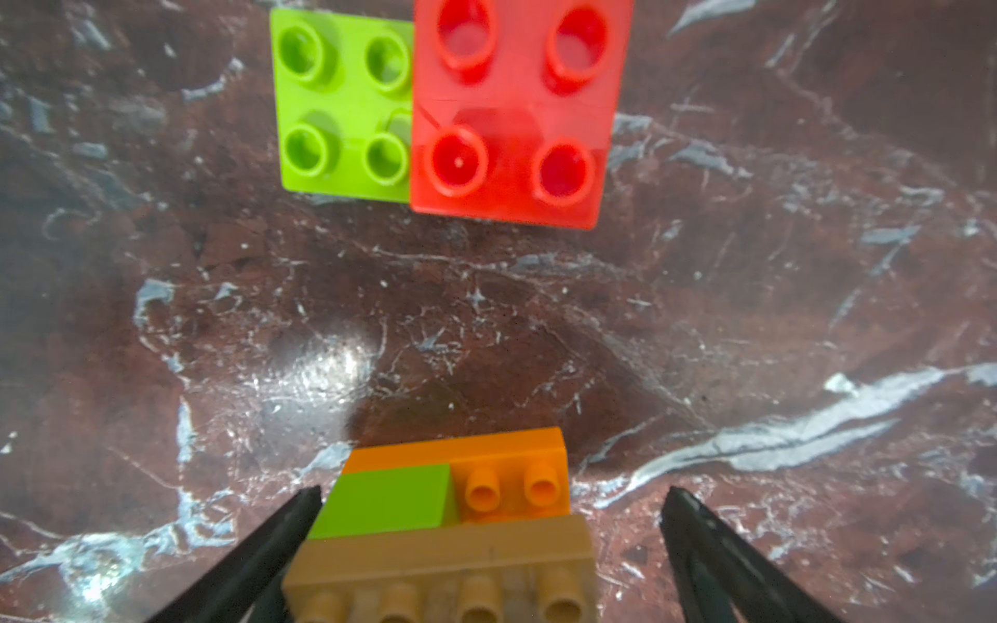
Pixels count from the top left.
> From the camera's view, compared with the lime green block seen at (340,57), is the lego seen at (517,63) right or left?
Right
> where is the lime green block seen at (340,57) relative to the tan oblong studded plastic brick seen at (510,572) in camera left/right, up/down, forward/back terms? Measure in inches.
Left 1.3 inches, up 3.7 inches and forward 0.0 inches
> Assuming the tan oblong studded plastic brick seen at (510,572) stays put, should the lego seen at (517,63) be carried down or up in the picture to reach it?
Down
